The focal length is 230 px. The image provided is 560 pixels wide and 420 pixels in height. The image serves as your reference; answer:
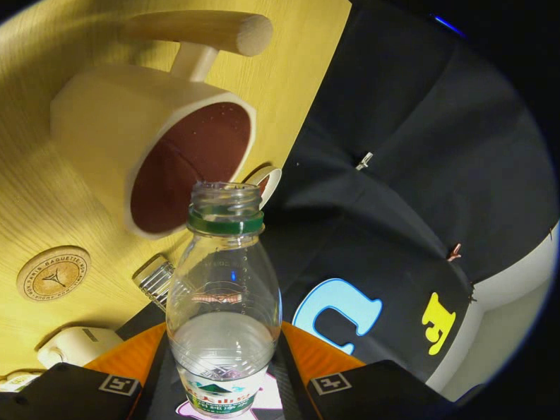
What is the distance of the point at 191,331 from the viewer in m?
0.09

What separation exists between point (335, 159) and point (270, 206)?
43.9cm

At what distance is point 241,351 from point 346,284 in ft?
2.43

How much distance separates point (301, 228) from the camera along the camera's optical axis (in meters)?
0.83

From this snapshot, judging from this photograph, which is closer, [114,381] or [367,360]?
[114,381]

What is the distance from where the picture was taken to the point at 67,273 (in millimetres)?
161

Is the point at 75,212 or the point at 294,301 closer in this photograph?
the point at 75,212

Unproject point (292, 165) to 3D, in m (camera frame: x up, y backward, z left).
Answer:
(0.226, -1.017, -0.062)

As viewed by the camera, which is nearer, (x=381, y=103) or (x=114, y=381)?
(x=114, y=381)

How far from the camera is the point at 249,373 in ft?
0.29

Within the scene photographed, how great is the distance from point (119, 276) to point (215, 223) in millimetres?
313

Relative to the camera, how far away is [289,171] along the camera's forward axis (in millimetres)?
992

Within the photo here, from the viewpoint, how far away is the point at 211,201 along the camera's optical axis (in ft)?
0.29

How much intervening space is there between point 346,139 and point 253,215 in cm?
103.1

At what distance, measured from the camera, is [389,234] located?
3.178 feet

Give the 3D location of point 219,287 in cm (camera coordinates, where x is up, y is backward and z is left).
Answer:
(-3.8, -9.0, 2.4)

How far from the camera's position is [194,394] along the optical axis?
0.09m
